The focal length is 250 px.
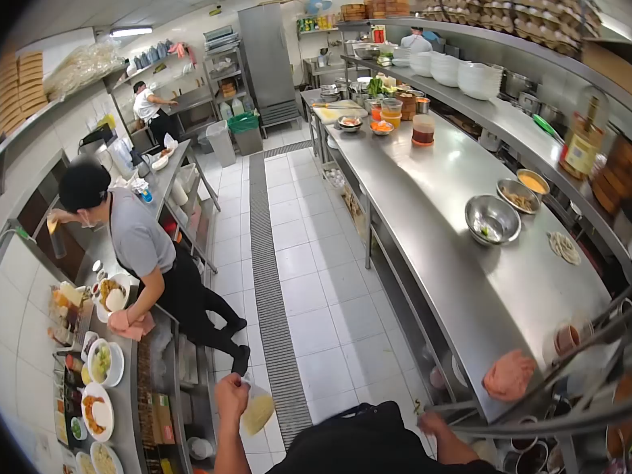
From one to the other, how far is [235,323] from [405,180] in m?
1.440

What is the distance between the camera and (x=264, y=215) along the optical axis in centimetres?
251.0

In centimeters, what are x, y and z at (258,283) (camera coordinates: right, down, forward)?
(-46.3, 37.2, 193.4)

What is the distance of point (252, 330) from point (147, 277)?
1.056 m

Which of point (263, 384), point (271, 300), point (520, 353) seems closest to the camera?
point (520, 353)

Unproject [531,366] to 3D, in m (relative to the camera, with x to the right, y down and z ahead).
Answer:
(0.631, 0.395, 0.445)

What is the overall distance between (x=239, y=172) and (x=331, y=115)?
186.1cm

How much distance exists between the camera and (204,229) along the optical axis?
2185 millimetres

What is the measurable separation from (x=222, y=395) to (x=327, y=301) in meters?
1.323

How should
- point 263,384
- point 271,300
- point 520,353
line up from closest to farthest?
point 520,353, point 263,384, point 271,300

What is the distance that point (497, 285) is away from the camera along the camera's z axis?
66.7 centimetres

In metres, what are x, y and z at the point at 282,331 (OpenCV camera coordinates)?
(-0.246, 0.666, 1.654)

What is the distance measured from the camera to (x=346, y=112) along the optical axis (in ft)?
5.914

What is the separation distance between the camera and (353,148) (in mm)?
1442

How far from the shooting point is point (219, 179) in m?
3.121

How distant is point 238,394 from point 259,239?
75.27 inches

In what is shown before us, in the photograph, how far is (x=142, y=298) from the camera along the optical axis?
0.758 m

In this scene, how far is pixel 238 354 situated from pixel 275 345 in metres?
0.273

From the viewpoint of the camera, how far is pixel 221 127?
3.062m

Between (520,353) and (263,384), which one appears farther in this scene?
(263,384)

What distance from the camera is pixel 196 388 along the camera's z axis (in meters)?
1.208

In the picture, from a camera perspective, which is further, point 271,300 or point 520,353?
point 271,300

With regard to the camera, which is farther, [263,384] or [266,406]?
[263,384]
